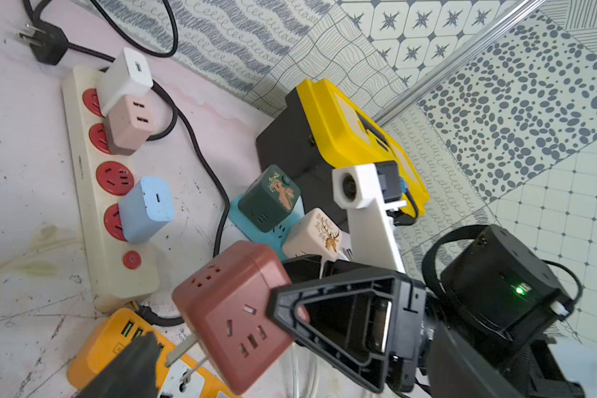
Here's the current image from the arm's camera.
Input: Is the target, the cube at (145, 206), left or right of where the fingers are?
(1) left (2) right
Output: 1
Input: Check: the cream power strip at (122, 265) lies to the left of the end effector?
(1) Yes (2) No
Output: 1
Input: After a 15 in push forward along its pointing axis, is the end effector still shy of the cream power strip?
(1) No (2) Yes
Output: 1
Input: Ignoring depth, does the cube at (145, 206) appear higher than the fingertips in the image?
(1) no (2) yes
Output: 2
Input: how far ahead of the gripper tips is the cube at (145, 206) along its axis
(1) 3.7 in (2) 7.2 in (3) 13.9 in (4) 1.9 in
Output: 2
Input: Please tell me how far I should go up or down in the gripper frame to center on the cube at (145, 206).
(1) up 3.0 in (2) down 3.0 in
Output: 2
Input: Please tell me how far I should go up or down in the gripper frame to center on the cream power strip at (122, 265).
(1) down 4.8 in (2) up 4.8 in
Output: 1
